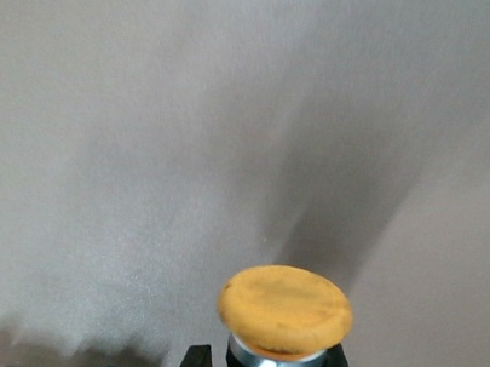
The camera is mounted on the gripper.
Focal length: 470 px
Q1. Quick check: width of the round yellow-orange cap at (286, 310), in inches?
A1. 1.5 in

